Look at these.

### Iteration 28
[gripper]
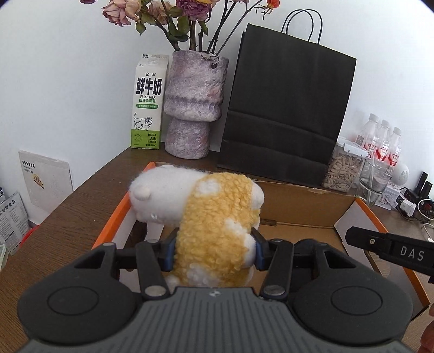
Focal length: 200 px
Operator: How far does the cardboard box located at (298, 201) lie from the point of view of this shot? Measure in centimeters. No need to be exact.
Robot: 29 centimeters
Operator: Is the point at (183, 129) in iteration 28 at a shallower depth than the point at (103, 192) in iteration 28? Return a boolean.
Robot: False
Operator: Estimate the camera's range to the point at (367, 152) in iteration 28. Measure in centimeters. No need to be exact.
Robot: 40 centimeters

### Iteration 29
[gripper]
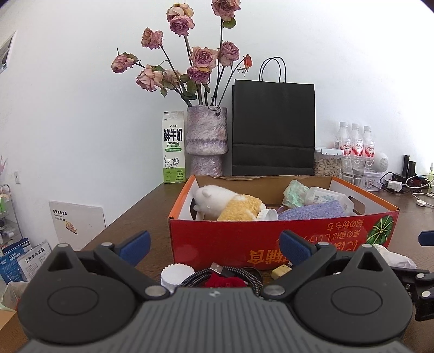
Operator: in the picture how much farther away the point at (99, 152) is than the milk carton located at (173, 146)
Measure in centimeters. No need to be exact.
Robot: 14 centimeters
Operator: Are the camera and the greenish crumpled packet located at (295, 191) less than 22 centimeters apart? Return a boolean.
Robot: False

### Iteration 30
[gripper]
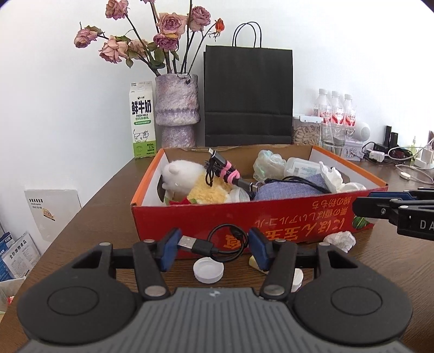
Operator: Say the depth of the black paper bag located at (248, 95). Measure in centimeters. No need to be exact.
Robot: 53 centimeters
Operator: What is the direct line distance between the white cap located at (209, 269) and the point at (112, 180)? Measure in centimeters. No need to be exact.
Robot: 35 centimeters
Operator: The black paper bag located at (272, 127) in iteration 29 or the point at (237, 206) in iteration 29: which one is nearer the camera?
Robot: The point at (237, 206) in iteration 29
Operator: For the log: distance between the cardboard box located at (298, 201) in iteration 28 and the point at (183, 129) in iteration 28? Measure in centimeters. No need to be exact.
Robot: 29 centimeters

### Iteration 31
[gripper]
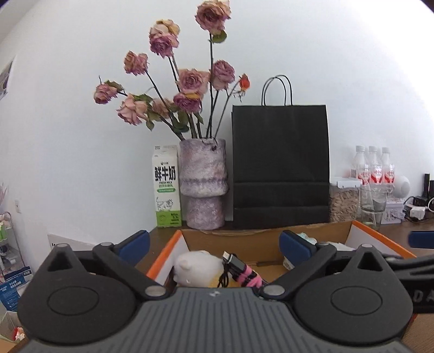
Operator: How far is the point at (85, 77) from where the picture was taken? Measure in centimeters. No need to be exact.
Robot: 67 centimeters
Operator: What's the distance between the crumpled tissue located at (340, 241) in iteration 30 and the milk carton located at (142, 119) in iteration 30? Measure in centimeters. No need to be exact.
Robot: 57 centimeters
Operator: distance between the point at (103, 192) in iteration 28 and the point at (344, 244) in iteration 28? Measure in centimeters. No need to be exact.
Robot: 41 centimeters
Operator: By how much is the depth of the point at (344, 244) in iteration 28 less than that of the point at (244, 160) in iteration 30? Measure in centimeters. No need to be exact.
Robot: 14 centimeters
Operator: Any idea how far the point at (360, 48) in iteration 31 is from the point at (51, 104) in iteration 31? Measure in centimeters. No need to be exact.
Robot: 140 centimeters
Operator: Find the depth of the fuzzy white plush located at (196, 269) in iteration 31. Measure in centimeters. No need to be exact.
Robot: 23 centimeters
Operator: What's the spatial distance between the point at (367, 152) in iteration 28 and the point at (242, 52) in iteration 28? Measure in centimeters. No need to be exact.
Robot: 38 centimeters
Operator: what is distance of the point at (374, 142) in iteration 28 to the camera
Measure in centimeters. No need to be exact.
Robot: 44 centimeters
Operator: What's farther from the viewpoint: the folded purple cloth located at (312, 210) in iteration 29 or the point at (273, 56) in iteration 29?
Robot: The point at (273, 56) in iteration 29
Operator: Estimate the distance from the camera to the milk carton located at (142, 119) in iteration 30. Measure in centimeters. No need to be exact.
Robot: 56 centimeters
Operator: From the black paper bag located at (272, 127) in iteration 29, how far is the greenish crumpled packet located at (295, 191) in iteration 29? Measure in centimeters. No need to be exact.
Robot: 26 centimeters
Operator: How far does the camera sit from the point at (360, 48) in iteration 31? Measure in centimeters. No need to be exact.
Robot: 49 centimeters
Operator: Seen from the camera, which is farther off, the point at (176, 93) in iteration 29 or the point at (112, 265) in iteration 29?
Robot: The point at (176, 93) in iteration 29
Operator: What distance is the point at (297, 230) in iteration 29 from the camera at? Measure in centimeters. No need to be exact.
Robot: 21 centimeters
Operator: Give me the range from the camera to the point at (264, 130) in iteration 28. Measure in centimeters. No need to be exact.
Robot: 42 centimeters
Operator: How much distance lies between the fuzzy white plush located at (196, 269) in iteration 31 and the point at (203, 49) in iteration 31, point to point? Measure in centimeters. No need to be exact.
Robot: 66 centimeters
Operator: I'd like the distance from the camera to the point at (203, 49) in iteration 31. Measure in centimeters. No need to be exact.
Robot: 59 centimeters
